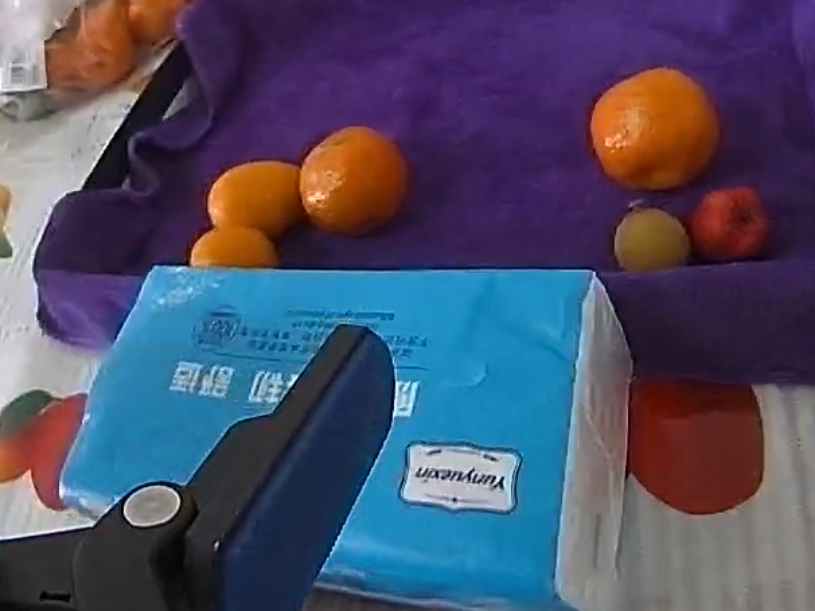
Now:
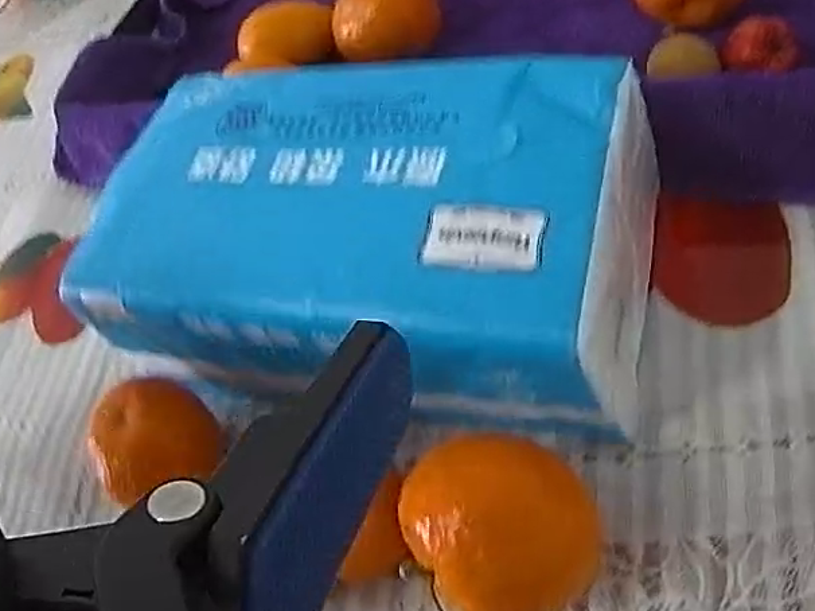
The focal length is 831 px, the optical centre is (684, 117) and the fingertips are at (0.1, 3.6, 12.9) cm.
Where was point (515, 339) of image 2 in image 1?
[497, 573]
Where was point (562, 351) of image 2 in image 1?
[542, 585]
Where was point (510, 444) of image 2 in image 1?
out of view
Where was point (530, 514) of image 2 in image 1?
out of view
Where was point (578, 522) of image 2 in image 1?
out of view
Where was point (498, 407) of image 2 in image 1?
[488, 610]
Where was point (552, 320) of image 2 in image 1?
[529, 559]
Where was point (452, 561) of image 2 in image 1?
out of view
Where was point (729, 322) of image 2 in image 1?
[705, 509]
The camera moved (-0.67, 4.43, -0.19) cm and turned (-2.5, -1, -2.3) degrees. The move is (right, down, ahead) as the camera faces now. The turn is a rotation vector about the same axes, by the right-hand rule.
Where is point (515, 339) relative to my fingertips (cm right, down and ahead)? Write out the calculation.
In image 1: (497, 573)
Lens distortion: too large to triangulate
Estimated depth ~ 15.9 cm
Right of the camera ~ -3.4 cm
Down from the camera ~ 4.4 cm
From the fingertips = (right, down, depth) - fingertips = (-3.4, 4.4, 15.9) - (0.1, 3.6, 12.9) = (-3.5, 0.8, 3.0) cm
Between the fingers? no
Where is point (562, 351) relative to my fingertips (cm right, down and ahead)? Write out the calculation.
In image 1: (542, 585)
Lens distortion: too large to triangulate
Estimated depth ~ 15.8 cm
Right of the camera ~ -2.4 cm
Down from the camera ~ 4.6 cm
From the fingertips = (right, down, depth) - fingertips = (-2.4, 4.6, 15.8) - (0.1, 3.6, 12.9) = (-2.5, 1.0, 2.9) cm
Between the fingers? no
